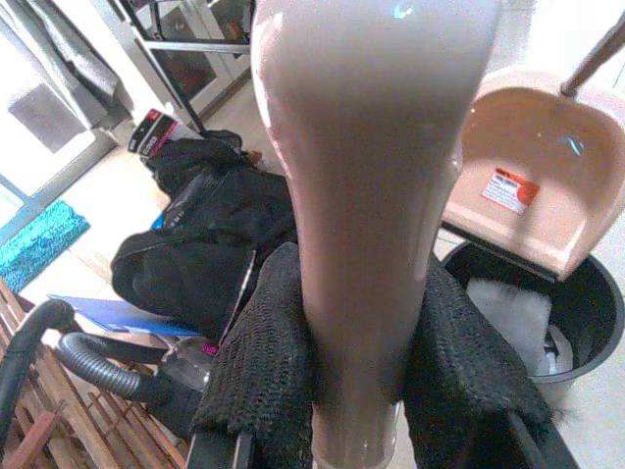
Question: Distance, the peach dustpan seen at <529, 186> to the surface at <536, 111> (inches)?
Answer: approx. 3.8 inches

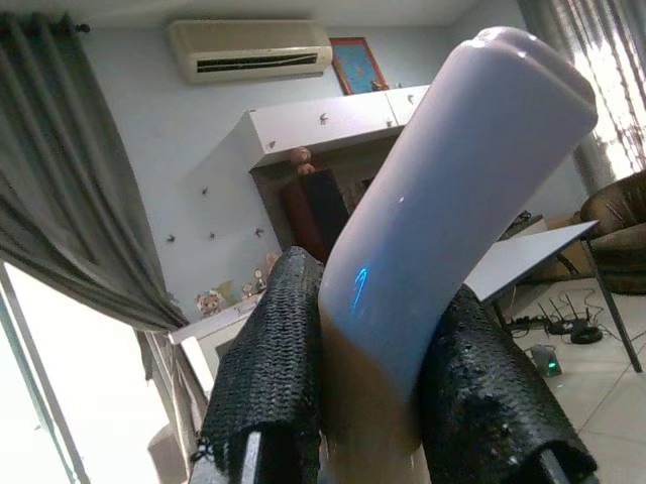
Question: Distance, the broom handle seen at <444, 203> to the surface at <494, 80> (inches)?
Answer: approx. 0.8 inches

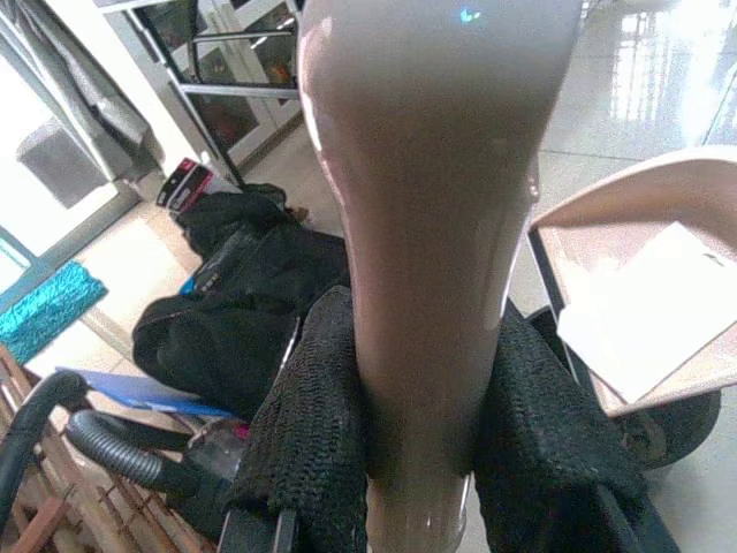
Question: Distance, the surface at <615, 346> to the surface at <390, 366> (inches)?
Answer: approx. 18.2 inches

